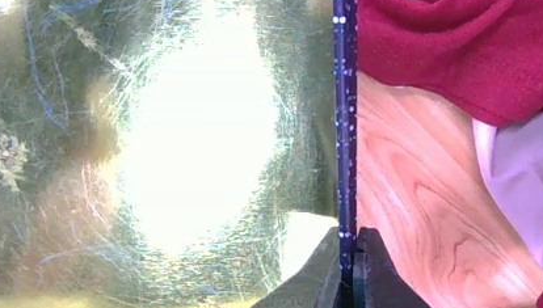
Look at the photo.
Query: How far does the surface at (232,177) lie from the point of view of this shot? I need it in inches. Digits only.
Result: 6.4
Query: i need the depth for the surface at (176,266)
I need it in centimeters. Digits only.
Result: 17.5
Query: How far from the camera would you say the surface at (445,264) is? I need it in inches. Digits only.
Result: 11.9
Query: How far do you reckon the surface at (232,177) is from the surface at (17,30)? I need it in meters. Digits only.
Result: 0.068
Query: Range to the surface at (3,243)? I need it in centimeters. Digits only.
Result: 18.5
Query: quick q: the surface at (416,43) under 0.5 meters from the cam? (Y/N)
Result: Y
